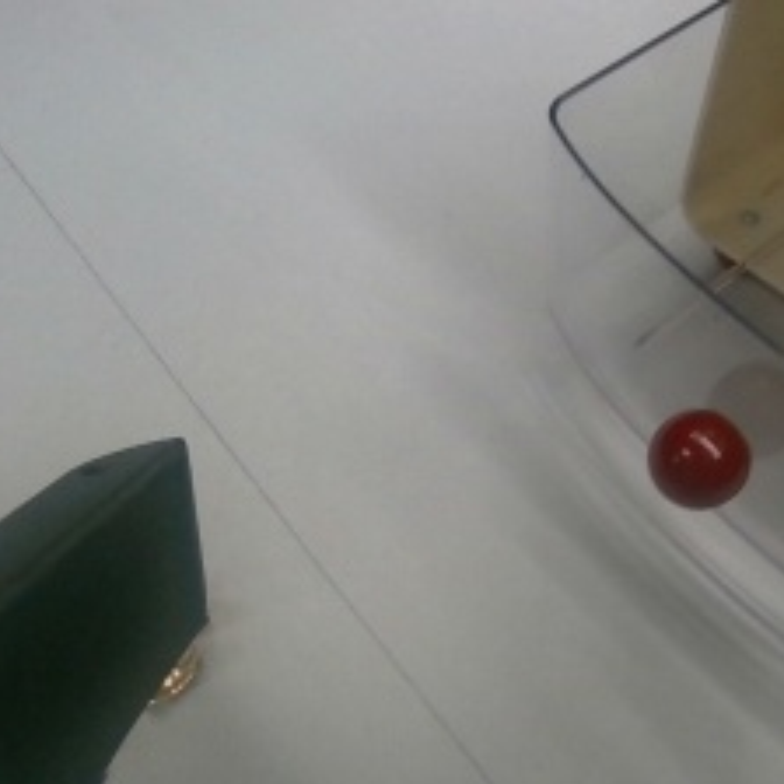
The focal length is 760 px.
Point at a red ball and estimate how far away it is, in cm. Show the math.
Location: (701, 449)
Edge pixels: (664, 424), (733, 493)
Span in pixels = √((733 − 664)² + (493 − 424)²) = 98 px
Physical span ≈ 1.7 cm
Depth = focal length × physical span ÷ span in pixels = 760 × 1.7 ÷ 98 = 13.2 cm
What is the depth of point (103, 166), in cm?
25.3
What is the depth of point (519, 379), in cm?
20.4
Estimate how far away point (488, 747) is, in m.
0.161
